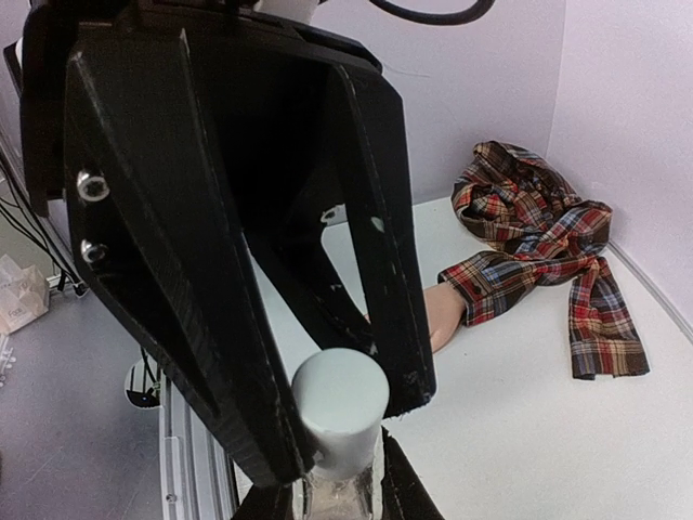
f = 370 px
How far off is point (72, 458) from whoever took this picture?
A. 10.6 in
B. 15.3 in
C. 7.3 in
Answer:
B
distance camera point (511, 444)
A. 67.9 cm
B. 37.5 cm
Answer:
B
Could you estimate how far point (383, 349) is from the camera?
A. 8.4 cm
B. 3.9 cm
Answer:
A
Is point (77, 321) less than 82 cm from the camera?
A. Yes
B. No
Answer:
A
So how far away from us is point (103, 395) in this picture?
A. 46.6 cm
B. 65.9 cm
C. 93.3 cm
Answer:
A
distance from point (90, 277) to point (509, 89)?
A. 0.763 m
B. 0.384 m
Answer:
A
